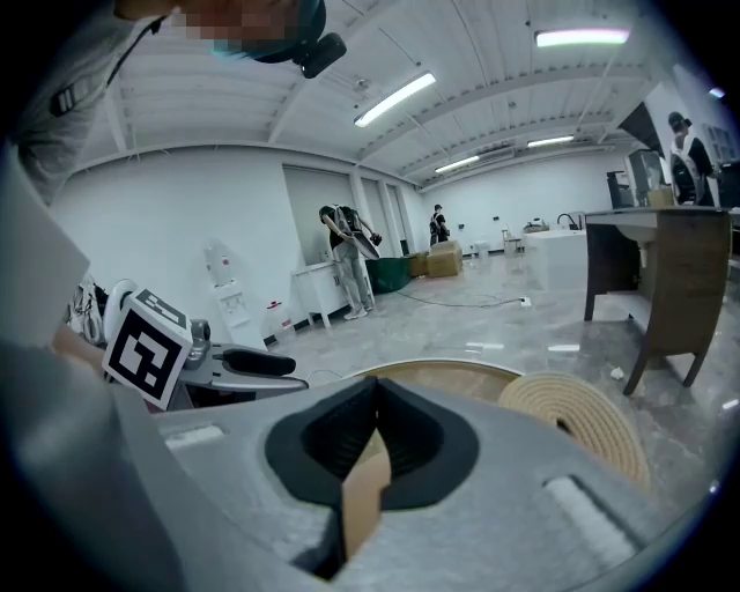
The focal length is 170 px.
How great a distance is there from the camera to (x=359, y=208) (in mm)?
3610

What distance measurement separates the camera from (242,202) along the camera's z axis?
1.87 meters

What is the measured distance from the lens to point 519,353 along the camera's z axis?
0.88 m

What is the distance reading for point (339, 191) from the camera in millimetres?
3297

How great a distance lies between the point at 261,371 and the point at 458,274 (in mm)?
3718

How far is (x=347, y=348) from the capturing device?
158.5 cm

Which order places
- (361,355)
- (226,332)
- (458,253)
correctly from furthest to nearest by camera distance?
(458,253) → (226,332) → (361,355)

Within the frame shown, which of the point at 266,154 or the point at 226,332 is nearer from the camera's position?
the point at 226,332

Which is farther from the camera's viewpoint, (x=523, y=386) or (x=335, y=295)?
(x=335, y=295)

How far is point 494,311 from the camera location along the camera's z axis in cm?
150.2

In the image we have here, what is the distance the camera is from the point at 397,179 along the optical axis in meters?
4.66

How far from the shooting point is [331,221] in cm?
210.3

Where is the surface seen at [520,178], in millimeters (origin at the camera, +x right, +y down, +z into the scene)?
(4109, -3144, 3503)

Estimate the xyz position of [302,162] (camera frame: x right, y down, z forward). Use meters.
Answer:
(-1.229, -2.237, 2.515)

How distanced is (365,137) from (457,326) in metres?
3.57

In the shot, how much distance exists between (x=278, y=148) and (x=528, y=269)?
181.53 inches

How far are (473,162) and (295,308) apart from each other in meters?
5.82
